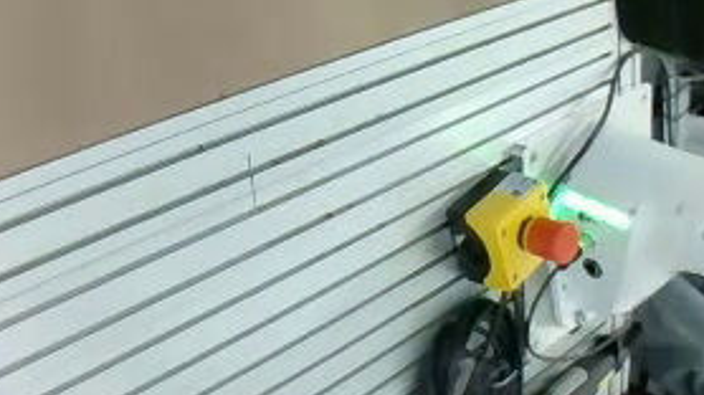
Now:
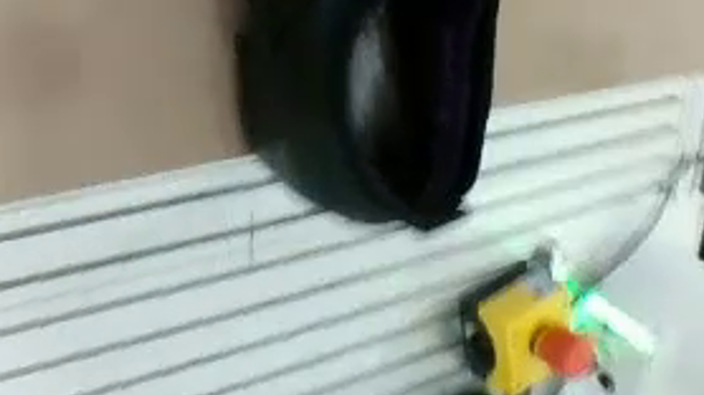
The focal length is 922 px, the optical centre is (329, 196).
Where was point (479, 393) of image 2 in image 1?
[479, 298]
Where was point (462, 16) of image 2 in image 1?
moved
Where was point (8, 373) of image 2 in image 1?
[53, 347]
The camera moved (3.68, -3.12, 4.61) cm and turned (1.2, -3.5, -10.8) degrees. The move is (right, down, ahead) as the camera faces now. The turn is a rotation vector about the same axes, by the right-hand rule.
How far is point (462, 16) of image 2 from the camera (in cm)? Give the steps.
In image 1: it moved, so can't triangulate
Estimated depth ≈ 33.6 cm
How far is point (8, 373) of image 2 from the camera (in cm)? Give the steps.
In image 1: (53, 347)
Lens distortion: too large to triangulate
Estimated depth ≈ 53.2 cm
